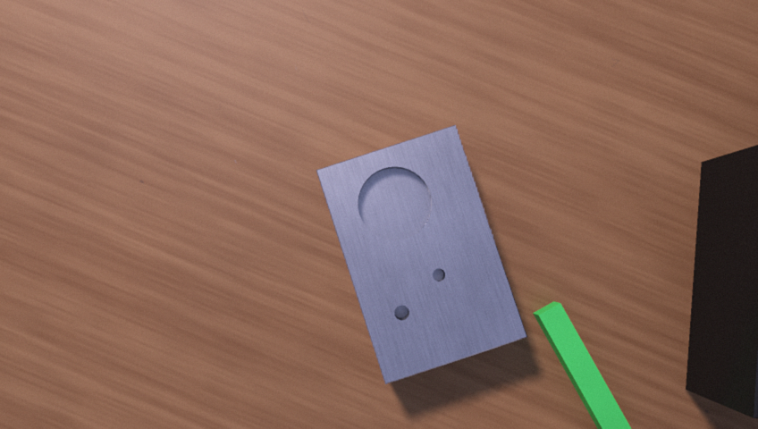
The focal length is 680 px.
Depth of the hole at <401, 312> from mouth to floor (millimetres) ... 14
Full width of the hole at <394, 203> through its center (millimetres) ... 36
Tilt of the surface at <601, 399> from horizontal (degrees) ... 0
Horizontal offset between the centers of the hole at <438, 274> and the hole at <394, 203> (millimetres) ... 40
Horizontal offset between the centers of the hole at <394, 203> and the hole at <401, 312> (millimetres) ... 52
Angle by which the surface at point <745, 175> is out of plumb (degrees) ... 0
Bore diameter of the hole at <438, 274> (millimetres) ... 6
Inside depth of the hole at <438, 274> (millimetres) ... 10
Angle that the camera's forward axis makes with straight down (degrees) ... 4
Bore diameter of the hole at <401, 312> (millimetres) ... 7
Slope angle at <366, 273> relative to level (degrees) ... 0
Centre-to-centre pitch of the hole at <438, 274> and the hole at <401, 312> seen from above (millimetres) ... 25
